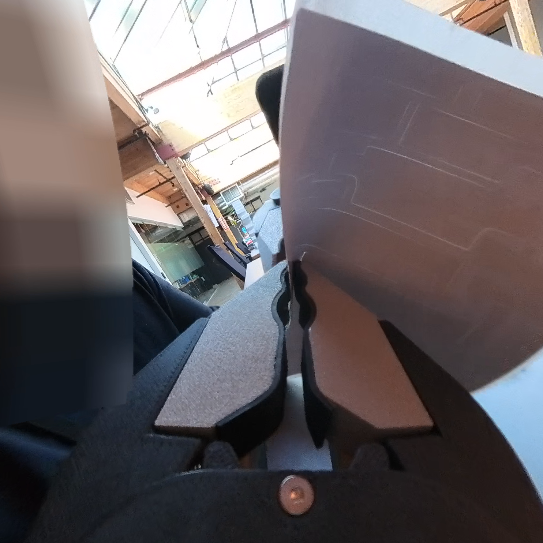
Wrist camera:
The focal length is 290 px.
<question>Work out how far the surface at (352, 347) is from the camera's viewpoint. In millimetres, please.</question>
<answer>It's about 82 mm away.</answer>
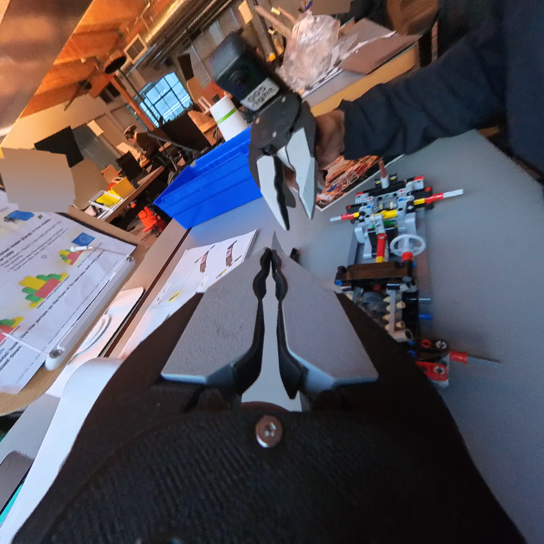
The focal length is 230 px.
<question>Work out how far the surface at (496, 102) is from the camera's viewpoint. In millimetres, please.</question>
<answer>It's about 283 mm away.</answer>
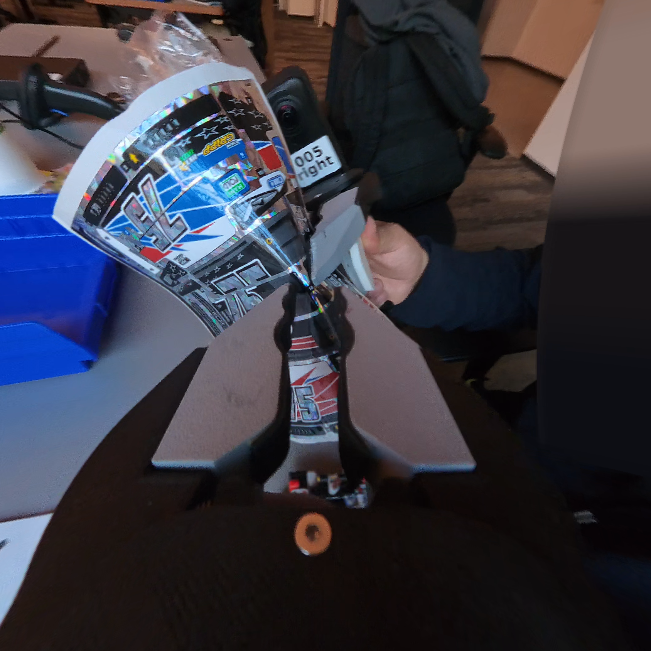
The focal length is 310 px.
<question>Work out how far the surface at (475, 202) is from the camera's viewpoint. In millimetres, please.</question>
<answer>It's about 2131 mm away.</answer>
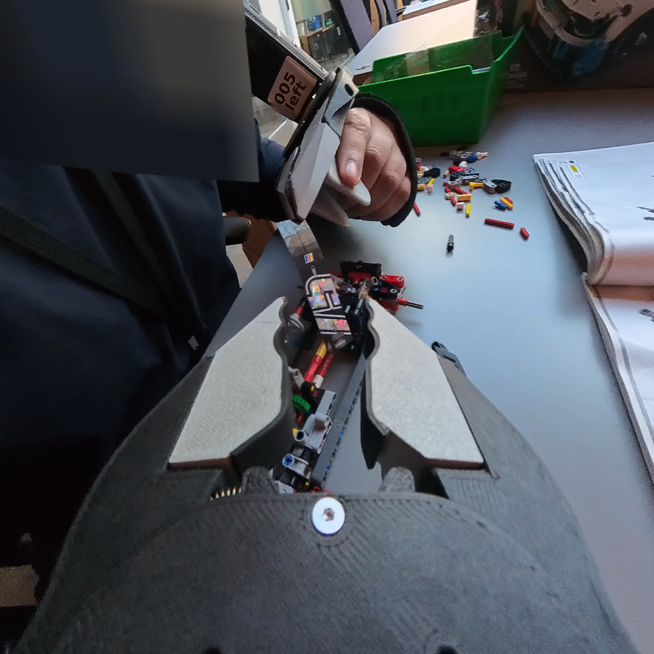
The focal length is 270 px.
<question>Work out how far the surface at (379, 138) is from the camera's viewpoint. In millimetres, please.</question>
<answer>It's about 215 mm away.</answer>
